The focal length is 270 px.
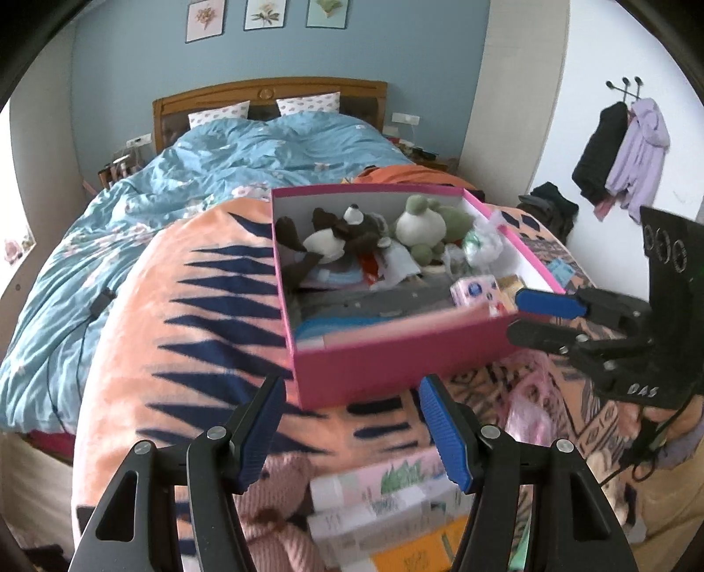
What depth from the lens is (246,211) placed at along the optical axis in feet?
1.502

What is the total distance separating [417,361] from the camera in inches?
8.48

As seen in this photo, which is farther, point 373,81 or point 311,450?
point 373,81

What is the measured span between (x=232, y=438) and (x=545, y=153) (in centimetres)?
211.0

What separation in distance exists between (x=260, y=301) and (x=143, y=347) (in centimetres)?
16.4

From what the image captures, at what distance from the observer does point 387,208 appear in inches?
14.23

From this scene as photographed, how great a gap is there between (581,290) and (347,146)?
132.5cm

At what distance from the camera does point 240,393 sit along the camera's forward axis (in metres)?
0.236

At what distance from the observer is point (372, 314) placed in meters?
0.277

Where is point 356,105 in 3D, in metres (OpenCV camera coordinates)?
(0.017, -1.501, 1.573)

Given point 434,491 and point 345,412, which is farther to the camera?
point 345,412

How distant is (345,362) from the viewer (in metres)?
0.183

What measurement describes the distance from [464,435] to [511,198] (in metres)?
2.174

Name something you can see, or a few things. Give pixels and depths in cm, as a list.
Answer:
- brown plush (343, 233): 30.5 cm
- pink knitted bear (273, 506): 13.8 cm
- blue duvet (264, 150): 99.2 cm
- tissue pack (478, 293): 26.1 cm
- pink box (396, 365): 20.9 cm
- green frog plush (423, 225): 32.8 cm

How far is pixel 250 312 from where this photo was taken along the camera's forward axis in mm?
306

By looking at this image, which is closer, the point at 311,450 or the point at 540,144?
the point at 311,450

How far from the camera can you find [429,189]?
361mm

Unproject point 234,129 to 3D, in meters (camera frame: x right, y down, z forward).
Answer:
(-0.737, -1.120, 1.282)
